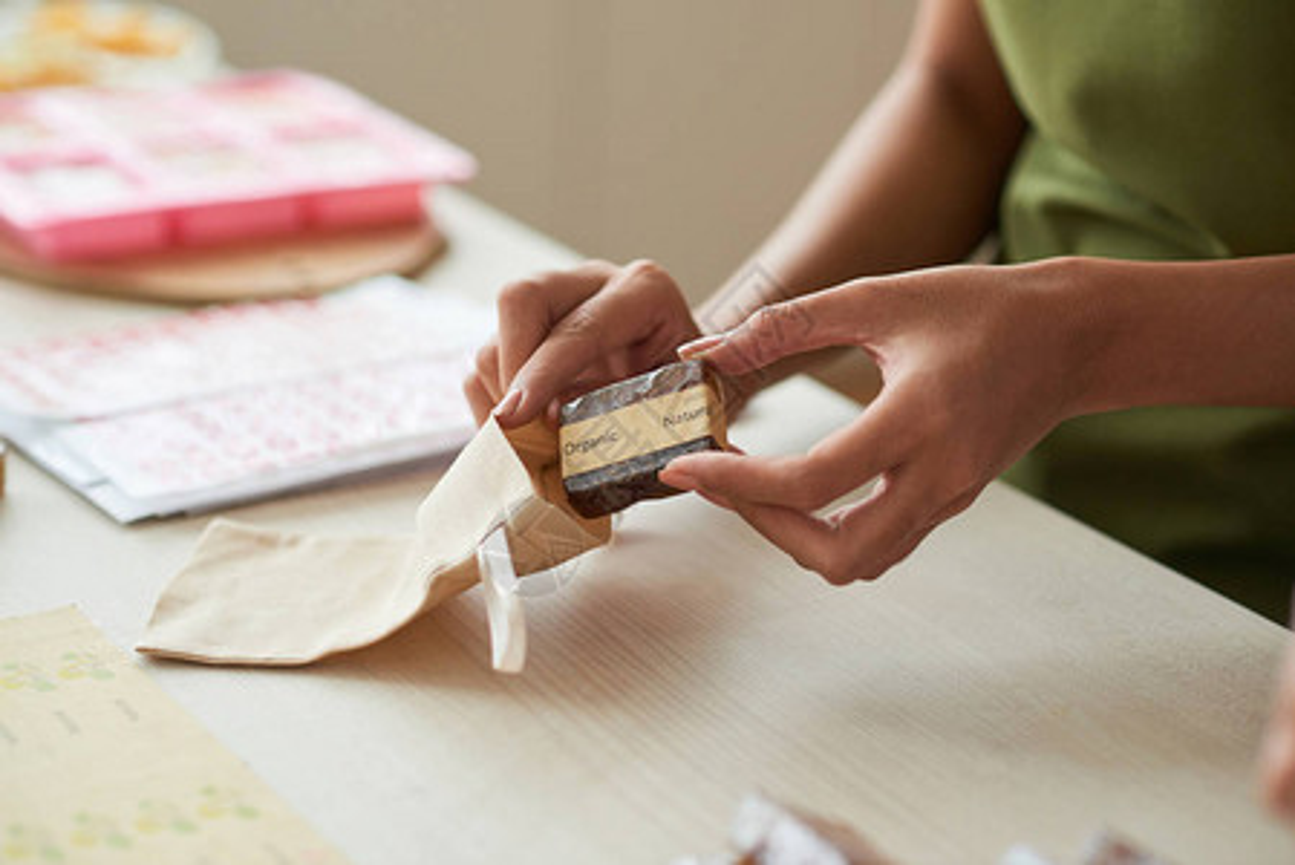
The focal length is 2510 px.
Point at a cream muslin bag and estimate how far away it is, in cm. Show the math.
Position in the image: (367, 569)
Endpoints: (142, 644), (563, 494)
Size in the image = sqrt((563 - 142)**2 + (644 - 494)**2) = 447 px
Real size ~ 15.9 cm
Distance = focal length * real size / size in the image = 2510 * 15.9 / 447 = 89.3 cm
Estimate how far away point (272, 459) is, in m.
1.014
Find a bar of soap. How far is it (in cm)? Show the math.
Position in the image: (638, 433)
Endpoints: (563, 485), (716, 379)
Size in the image = sqrt((716 - 563)**2 + (485 - 379)**2) = 186 px
Real size ~ 6.4 cm
Distance = focal length * real size / size in the image = 2510 * 6.4 / 186 = 86.4 cm
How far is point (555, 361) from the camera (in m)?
0.919
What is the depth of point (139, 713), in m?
0.828
